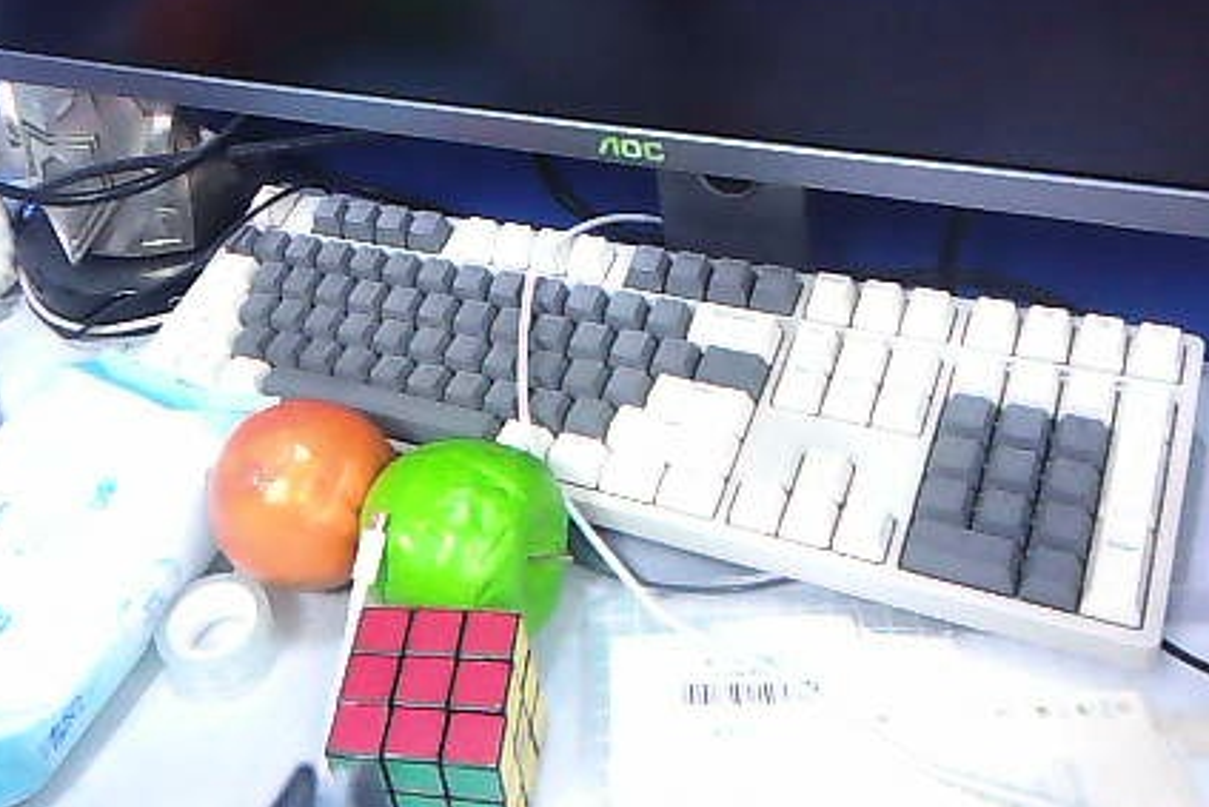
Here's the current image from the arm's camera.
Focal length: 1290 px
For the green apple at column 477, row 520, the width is 7.6 centimeters.
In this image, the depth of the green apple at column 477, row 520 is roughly 46.0 centimeters.
